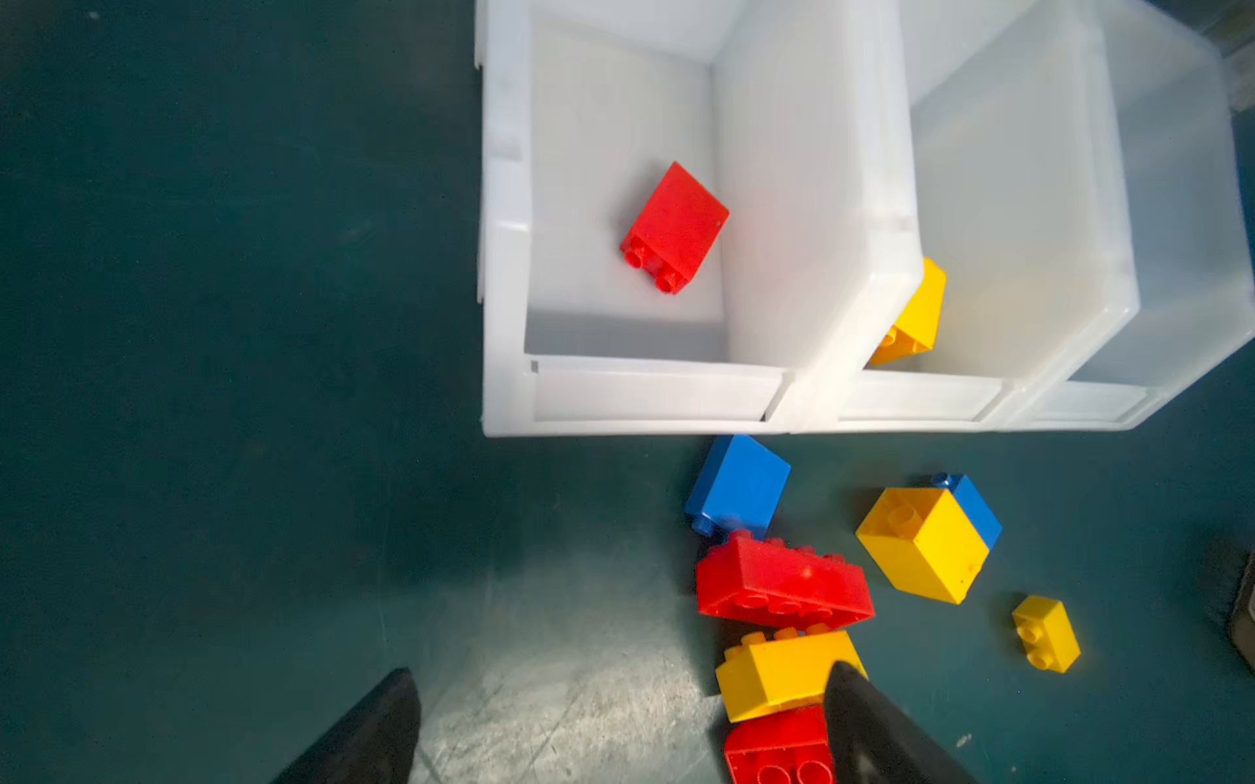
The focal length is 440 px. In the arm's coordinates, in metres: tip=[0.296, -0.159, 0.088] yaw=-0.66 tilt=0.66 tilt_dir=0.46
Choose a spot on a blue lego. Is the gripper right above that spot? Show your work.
Blue lego: at (738, 488)
Going straight down, the gripper lands at: (548, 595)
Offset right in the image ≈ 0.077 m
Offset up in the image ≈ 0.037 m
Image right, in the arm's axes = (cos(yaw), sin(yaw)) = (cos(-0.66), sin(-0.66)) = (0.790, -0.613)
Image up, in the arm's axes = (-sin(yaw), cos(yaw)) = (0.613, 0.790)
Move = offset right · image right + offset up · image up = 0.077 · (0.790, -0.613) + 0.037 · (0.613, 0.790) = (0.084, -0.018) m
New position = tip + move = (0.296, -0.159) + (0.084, -0.018) = (0.380, -0.177) m
Distance to move = √(0.084² + (-0.018)²) = 0.086 m
Lined up (within 0.02 m)? 0.086 ≥ 0.02, so no
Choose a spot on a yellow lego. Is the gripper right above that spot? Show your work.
Yellow lego: at (1043, 624)
Going straight down, the gripper lands at: (548, 595)
Offset right in the image ≈ 0.269 m
Offset up in the image ≈ -0.034 m
Image right, in the arm's axes = (cos(yaw), sin(yaw)) = (cos(-0.66), sin(-0.66)) = (0.790, -0.613)
Image up, in the arm's axes = (-sin(yaw), cos(yaw)) = (0.613, 0.790)
Move = offset right · image right + offset up · image up = 0.269 · (0.790, -0.613) + (-0.034) · (0.613, 0.790) = (0.192, -0.192) m
New position = tip + move = (0.296, -0.159) + (0.192, -0.192) = (0.488, -0.351) m
Distance to move = √(0.192² + (-0.192)²) = 0.272 m
Lined up (within 0.02 m)? 0.272 ≥ 0.02, so no
